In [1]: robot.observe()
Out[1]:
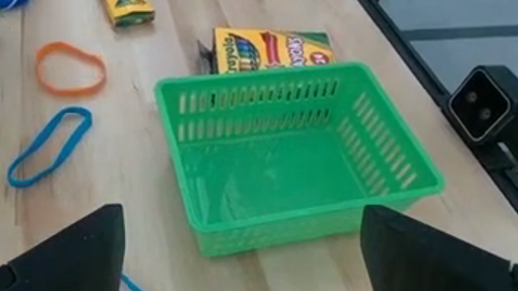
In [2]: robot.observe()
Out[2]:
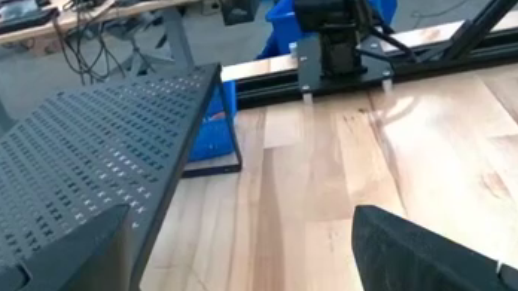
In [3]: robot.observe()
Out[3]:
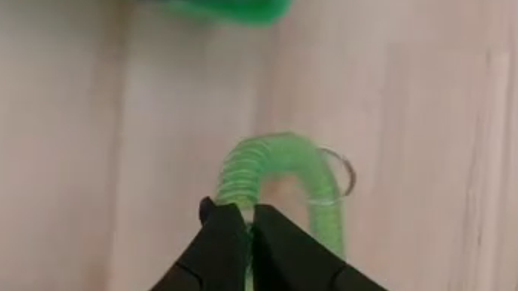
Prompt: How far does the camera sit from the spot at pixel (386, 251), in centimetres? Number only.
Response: 18.0

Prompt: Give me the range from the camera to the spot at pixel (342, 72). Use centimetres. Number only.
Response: 17.7

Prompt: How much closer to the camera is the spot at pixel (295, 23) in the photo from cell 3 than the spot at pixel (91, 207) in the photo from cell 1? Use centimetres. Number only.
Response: 12.5

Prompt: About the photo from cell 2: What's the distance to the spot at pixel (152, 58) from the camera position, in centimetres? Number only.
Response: 317.9

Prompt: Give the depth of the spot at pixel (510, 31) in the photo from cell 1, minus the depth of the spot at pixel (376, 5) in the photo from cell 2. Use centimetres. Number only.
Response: 31.7

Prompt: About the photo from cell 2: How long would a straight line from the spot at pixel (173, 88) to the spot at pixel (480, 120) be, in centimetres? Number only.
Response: 34.5

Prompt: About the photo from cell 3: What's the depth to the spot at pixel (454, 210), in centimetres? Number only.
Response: 18.4

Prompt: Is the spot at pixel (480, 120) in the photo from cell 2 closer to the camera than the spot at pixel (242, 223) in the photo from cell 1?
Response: no

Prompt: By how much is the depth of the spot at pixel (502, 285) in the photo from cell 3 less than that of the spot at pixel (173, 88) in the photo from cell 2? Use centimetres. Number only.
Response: 29.1

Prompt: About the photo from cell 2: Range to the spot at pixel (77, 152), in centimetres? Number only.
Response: 40.0

